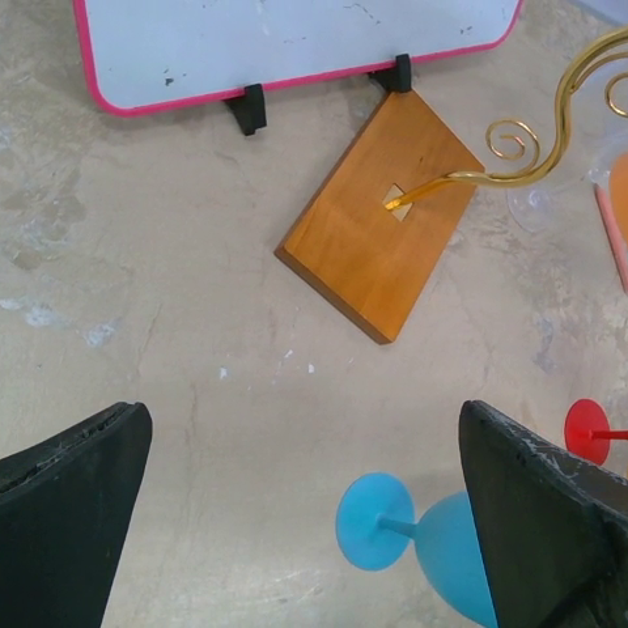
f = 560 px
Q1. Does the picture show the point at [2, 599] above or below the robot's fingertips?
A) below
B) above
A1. A) below

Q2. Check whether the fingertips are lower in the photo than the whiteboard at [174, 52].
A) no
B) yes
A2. B) yes

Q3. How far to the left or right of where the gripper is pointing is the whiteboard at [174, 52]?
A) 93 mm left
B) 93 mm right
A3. A) 93 mm left

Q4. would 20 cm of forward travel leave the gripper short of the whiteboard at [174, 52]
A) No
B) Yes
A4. B) Yes

